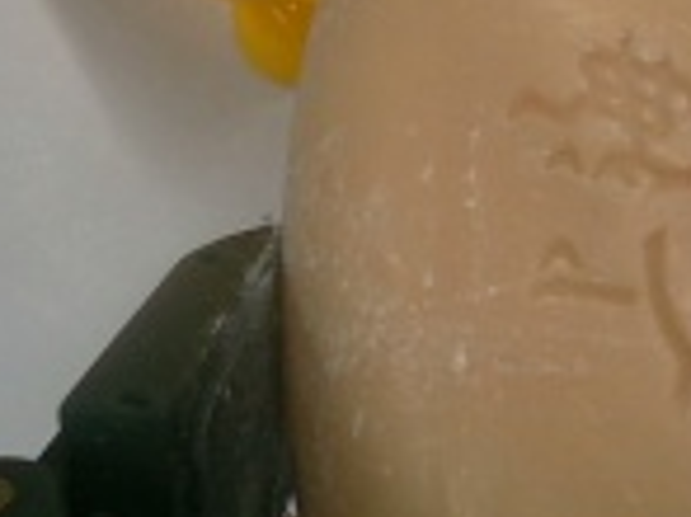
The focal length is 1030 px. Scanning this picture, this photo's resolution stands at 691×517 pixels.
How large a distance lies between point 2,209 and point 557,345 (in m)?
0.141

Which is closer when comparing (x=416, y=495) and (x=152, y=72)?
(x=416, y=495)

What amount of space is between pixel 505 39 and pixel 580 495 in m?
0.038

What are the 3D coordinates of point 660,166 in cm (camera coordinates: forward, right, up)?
(8.0, 2.6, 0.7)

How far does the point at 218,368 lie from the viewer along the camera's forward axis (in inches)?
3.01

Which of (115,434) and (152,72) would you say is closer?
(115,434)

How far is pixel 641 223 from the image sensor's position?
7.9 centimetres

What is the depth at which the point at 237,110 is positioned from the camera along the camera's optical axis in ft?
0.653

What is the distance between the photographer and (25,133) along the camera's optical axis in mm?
201

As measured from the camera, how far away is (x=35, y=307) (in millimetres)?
188

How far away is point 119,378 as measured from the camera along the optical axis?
0.073 m

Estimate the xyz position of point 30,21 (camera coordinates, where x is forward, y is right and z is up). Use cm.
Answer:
(21.0, -6.0, 4.6)

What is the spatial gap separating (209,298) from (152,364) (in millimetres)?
10

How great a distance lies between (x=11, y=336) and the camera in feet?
0.610

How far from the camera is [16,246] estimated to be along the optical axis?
192 mm

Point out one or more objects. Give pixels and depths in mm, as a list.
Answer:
- tan oval soap bar (604,321): 78 mm
